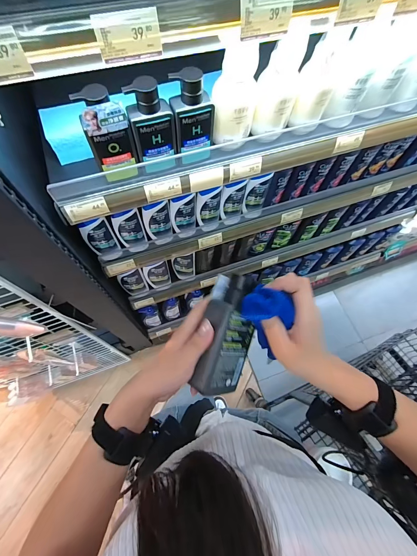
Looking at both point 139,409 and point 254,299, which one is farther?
point 139,409

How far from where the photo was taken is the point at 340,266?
131.8 centimetres

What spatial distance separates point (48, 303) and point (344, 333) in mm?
1391

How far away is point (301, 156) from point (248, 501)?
22.95 inches

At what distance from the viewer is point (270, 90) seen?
0.432 metres

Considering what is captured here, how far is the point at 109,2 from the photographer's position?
262 millimetres

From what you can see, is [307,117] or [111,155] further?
[307,117]

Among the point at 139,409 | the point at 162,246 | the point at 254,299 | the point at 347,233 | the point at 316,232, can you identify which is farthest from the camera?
the point at 347,233

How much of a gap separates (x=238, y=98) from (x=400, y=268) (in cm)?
163.3

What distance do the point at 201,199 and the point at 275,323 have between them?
0.383 meters

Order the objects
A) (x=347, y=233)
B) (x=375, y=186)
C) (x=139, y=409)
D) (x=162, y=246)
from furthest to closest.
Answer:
(x=347, y=233)
(x=375, y=186)
(x=162, y=246)
(x=139, y=409)

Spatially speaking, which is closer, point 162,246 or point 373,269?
point 162,246

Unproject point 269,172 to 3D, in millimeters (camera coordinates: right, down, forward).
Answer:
(135, -232, 583)

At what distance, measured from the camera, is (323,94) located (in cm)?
44.7

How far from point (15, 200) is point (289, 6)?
411 mm

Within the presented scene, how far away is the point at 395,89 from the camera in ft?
1.658

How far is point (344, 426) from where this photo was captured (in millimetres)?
315

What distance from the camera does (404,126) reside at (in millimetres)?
603

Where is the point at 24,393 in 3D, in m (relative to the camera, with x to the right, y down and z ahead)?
(-0.556, 0.349, 0.804)

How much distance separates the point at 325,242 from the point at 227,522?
103.9cm

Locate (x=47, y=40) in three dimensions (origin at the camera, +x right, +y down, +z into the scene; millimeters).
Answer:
(-156, -230, 257)

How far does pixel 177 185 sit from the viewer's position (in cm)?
48.6

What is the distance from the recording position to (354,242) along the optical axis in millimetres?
1148
